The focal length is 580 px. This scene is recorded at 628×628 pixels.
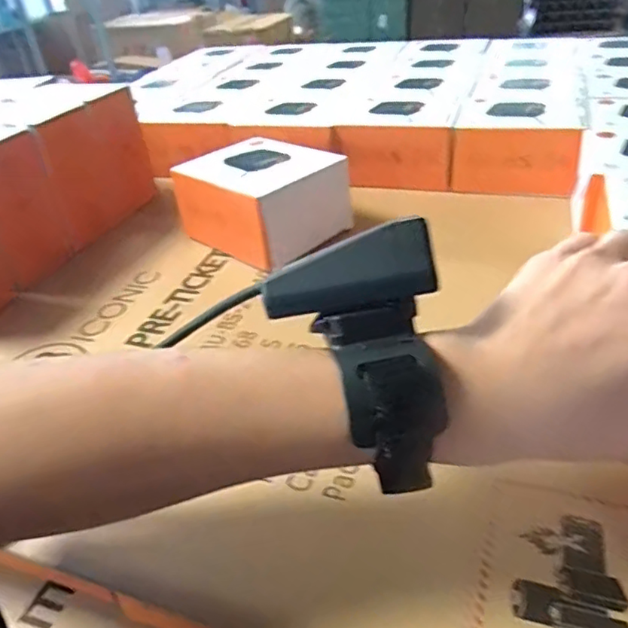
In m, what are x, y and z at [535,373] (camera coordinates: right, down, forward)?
(0.083, 0.022, 0.216)

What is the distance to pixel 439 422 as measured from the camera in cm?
20.8

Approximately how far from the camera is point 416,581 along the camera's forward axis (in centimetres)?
24.5

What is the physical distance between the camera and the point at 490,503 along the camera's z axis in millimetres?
270

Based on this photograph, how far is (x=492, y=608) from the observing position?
232 mm

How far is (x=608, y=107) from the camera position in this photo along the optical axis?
0.528 metres

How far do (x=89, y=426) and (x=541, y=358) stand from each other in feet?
0.545

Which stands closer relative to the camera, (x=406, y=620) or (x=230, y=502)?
(x=406, y=620)

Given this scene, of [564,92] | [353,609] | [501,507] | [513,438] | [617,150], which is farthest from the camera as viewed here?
[564,92]

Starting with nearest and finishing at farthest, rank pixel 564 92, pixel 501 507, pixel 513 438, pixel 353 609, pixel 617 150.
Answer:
1. pixel 513 438
2. pixel 353 609
3. pixel 501 507
4. pixel 617 150
5. pixel 564 92

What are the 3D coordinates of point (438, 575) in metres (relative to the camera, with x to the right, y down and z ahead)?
(0.053, 0.111, 0.245)

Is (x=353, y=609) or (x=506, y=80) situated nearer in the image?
(x=353, y=609)

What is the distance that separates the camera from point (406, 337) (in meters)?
0.227

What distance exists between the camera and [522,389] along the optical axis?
21.4 cm

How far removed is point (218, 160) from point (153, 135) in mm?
144

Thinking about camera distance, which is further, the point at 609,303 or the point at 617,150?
the point at 617,150

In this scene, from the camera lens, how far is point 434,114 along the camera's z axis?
21.52 inches

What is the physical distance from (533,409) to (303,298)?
96 mm

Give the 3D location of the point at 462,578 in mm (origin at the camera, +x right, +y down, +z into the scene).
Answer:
(63, 111, 243)

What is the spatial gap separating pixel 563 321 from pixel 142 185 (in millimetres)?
474

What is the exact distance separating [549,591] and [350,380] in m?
0.126

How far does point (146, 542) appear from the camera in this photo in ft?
0.878

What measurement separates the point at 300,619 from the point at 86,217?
423mm
